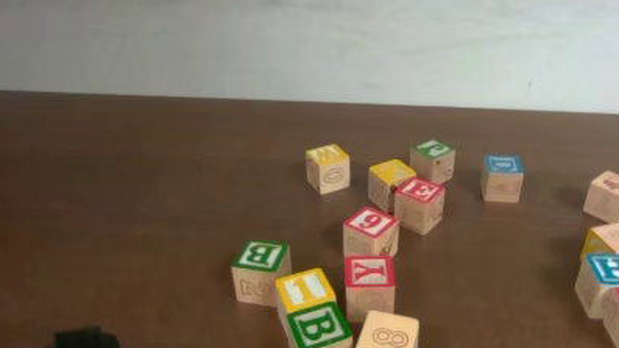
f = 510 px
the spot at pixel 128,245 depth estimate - 41 cm
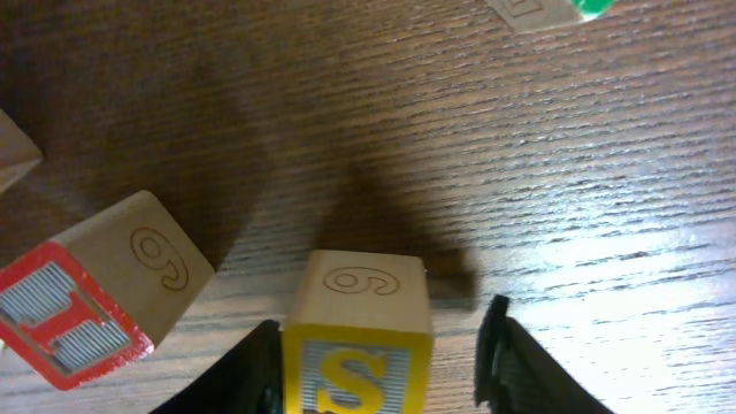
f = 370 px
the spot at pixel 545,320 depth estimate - 11 cm
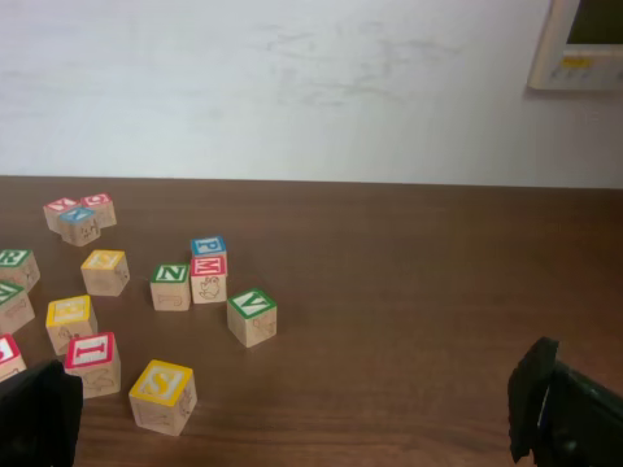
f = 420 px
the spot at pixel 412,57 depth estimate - 55 cm
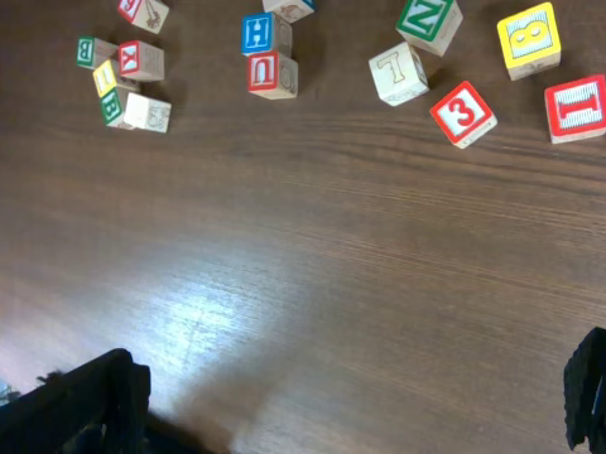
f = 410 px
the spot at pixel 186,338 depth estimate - 45 cm
